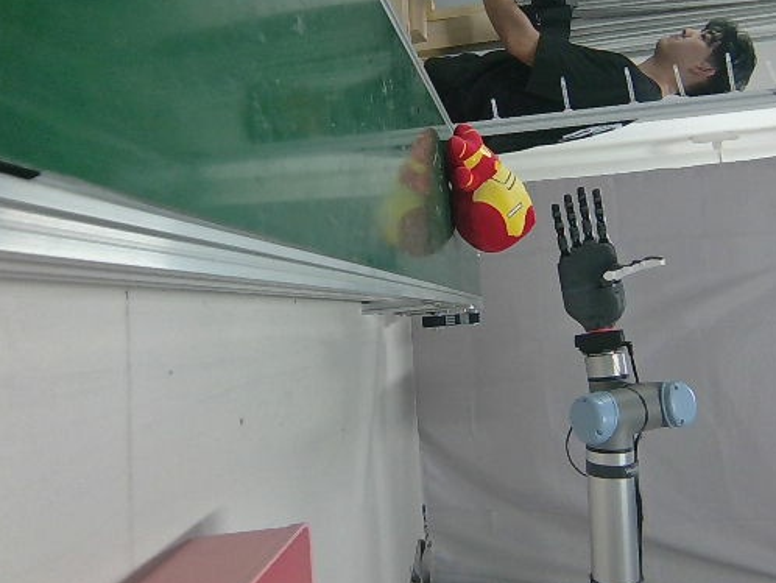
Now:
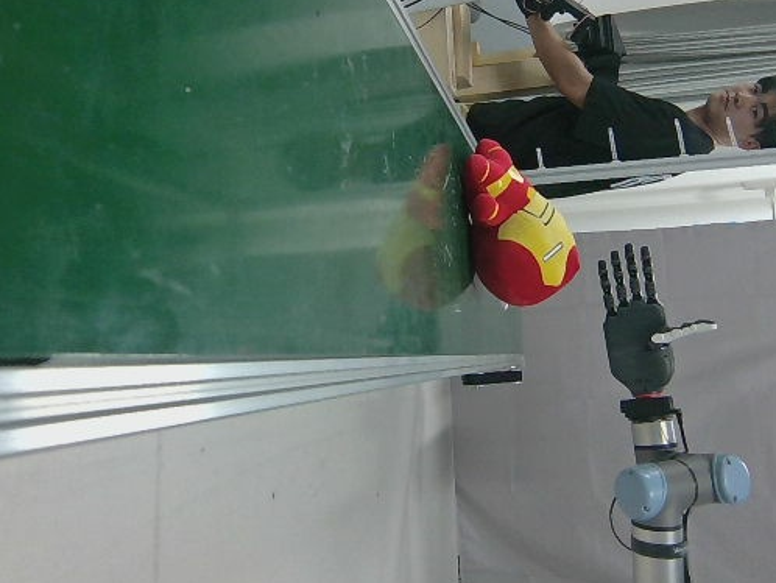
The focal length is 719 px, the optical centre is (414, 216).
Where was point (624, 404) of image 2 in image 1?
[578, 339]
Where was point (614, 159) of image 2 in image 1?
[566, 108]
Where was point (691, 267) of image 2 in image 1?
[640, 210]
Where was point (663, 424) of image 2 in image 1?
[614, 357]
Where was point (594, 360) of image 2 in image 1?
[549, 303]
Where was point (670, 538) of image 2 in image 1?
[622, 460]
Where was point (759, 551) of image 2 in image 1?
[706, 475]
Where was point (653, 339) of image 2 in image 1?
[605, 276]
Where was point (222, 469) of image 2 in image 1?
[191, 392]
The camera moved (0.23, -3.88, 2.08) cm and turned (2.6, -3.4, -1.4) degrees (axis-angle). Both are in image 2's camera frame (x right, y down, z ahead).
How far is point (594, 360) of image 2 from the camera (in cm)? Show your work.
Same point in image 1: (549, 303)
Lens distortion: small
Corrected for the turn = (549, 303) rotated by (-2.6, 3.4, 1.4) degrees = (592, 342)
Shift in y = 342 - 360 = -18 px
Pixels from centre = 342 - 216 = 126 px
Depth = (focal length × move down - pixels from centre × move ahead) / shift = (719 × (-3.88) - 126 × 2.08) / (-18) = (-2789.72 - 262.08) / (-18) = -3051.8 / (-18) = 169.5 cm
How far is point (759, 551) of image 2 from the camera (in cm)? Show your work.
Same point in image 1: (706, 475)
Lens distortion: small
Corrected for the turn = (706, 475) rotated by (-2.6, 3.4, 1.4) degrees = (756, 528)
Shift in y = 528 - 551 = -23 px
Pixels from centre = 528 - 216 = 312 px
Depth = (focal length × move down - pixels from centre × move ahead) / shift = (719 × (-3.88) - 312 × 2.08) / (-23) = (-2789.72 - 648.96) / (-23) = -3438.68 / (-23) = 149.5 cm
